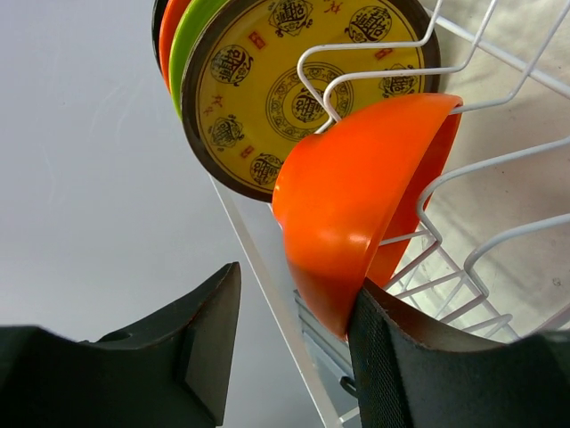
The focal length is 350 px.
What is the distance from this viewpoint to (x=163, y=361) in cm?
6.3

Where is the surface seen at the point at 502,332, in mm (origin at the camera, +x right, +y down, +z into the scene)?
(128, 68, 211)

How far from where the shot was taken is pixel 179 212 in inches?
19.46

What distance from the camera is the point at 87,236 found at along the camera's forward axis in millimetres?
450

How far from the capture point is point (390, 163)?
0.11 meters

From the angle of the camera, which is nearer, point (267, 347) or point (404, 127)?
point (404, 127)

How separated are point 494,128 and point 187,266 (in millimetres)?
434

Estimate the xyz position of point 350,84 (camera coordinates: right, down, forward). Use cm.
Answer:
(3.4, -7.9, 20.4)

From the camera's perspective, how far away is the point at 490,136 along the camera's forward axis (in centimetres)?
18.5

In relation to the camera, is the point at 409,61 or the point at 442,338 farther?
the point at 409,61

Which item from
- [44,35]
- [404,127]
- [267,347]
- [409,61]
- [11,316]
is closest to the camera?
[404,127]

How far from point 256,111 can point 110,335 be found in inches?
6.35

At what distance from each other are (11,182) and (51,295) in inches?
5.78

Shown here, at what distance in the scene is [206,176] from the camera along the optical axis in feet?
1.65

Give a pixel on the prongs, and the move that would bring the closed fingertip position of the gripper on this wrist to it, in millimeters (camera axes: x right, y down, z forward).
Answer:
[383,74], offset (42, -82, 6)

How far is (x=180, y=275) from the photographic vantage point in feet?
1.67

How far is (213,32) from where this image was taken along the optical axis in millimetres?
166

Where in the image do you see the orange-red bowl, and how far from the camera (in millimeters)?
(356, 187), 112 millimeters

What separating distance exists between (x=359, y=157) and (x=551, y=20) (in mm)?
111
